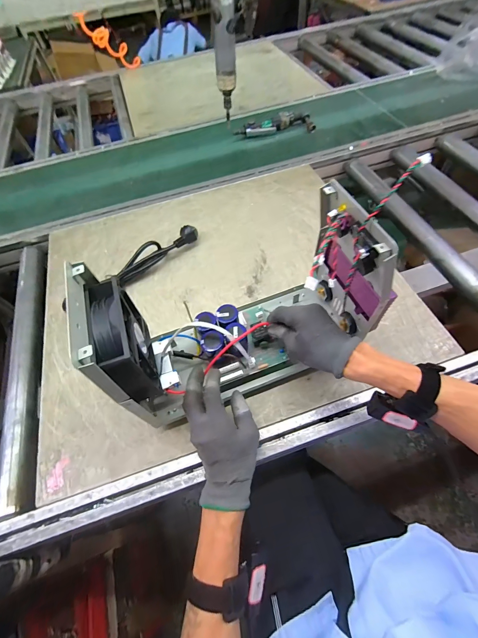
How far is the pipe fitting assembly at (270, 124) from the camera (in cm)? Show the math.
Opposite edges: (234, 133), (315, 125)
Real size ≈ 25.2 cm
Apparent size = sqrt((315 - 234)^2 + (133 - 125)^2) = 81 px
Focal length ≈ 280 px
Distance = focal length * real size / apparent size = 280 * 25.2 / 81 = 87.1 cm
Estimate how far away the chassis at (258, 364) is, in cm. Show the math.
Opposite edges: (70, 360), (397, 257)
Real size ≈ 48.1 cm
Apparent size = sqrt((397 - 70)^2 + (360 - 257)^2) = 343 px
Distance = focal length * real size / apparent size = 280 * 48.1 / 343 = 39.3 cm
